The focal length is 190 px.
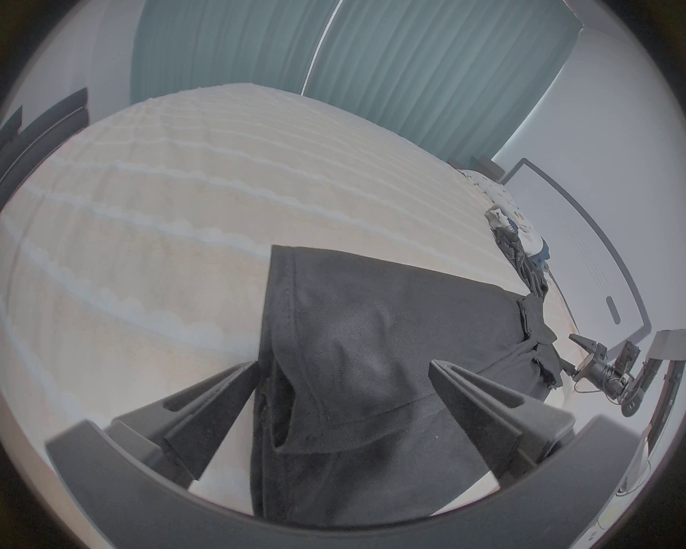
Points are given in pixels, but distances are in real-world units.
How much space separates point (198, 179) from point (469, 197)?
0.889 m

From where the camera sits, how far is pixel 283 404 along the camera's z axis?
8.3cm

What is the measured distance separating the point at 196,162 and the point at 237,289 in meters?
0.188

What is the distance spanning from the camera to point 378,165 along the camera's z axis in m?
0.377

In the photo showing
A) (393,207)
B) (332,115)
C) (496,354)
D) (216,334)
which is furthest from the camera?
(332,115)

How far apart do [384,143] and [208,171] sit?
64.0 cm

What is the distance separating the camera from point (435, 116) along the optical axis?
1059mm

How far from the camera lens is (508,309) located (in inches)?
9.50

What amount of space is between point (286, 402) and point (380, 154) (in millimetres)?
554

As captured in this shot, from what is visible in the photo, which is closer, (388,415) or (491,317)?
(388,415)

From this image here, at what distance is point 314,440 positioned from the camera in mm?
76

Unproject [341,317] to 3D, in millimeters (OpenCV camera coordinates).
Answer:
(-1, 29, 126)

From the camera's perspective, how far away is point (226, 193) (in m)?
0.159

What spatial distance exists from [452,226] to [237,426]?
437mm

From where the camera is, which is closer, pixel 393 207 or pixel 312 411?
pixel 312 411

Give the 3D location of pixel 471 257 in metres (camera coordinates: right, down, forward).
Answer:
(0.240, -0.031, 0.301)

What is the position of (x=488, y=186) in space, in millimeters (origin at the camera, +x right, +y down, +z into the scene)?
(944, -566, 929)

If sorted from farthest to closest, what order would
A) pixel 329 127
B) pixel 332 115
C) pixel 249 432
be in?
1. pixel 332 115
2. pixel 329 127
3. pixel 249 432

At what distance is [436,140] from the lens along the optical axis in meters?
1.226

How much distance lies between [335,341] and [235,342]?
0.061 m

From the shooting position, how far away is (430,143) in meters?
1.249

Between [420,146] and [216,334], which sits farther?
[420,146]

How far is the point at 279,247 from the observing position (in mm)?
147
